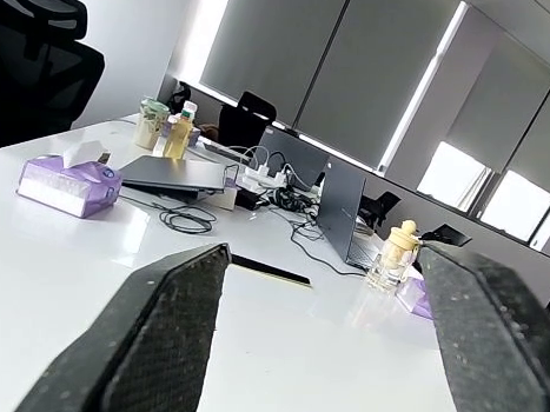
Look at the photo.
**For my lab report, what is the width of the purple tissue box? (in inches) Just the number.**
3.0

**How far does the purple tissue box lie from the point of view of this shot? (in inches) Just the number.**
21.1

